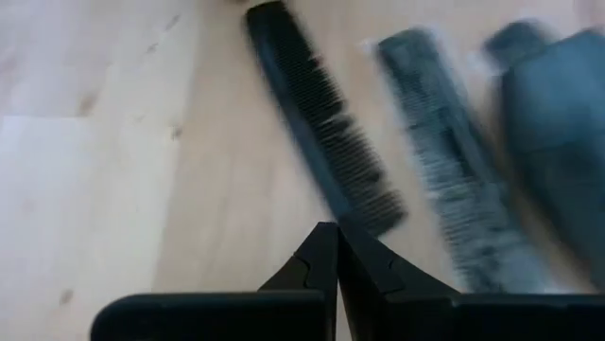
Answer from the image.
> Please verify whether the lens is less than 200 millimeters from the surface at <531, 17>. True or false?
true
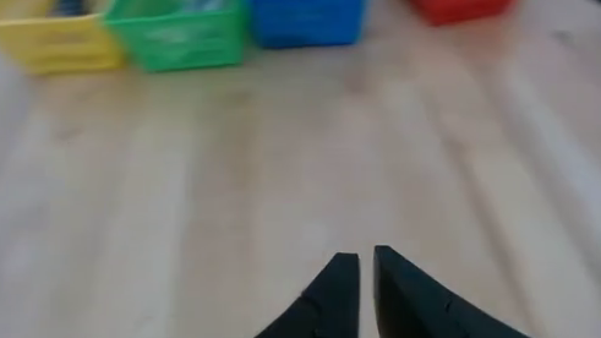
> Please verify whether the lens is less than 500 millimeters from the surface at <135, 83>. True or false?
true
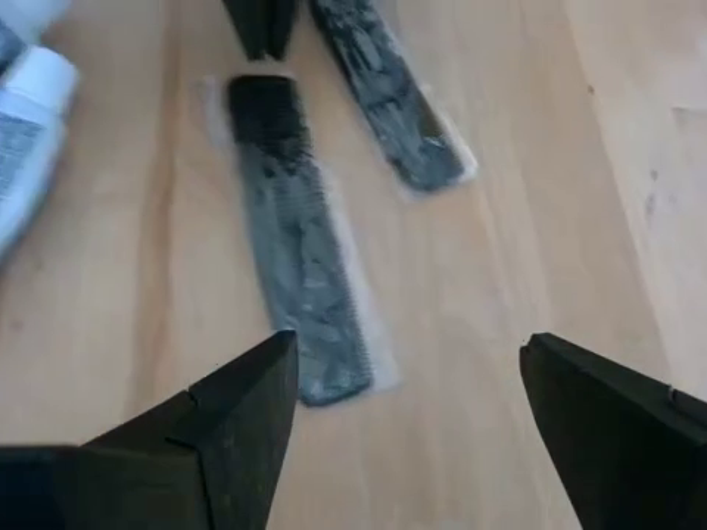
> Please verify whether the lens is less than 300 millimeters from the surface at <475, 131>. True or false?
true
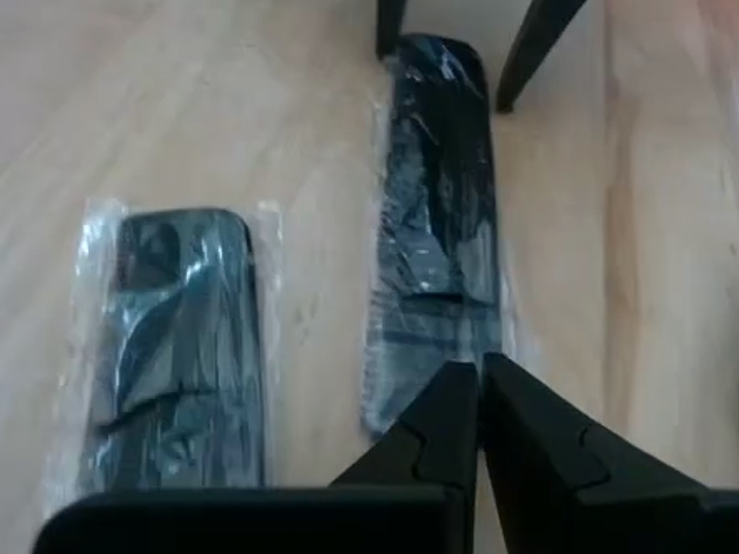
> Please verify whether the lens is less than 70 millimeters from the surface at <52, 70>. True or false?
false
